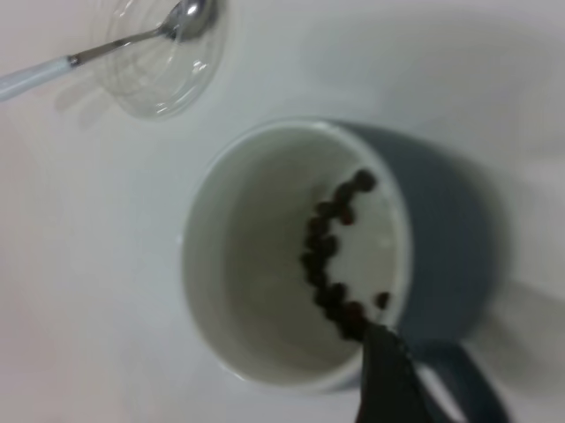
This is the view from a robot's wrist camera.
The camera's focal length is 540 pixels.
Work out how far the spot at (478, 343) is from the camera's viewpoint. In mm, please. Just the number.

210

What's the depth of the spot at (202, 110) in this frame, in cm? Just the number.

29.6

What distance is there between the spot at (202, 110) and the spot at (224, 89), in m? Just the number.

0.018

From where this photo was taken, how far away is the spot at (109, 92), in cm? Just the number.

34.3

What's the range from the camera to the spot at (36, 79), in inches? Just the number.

12.6

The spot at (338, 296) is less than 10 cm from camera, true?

No.

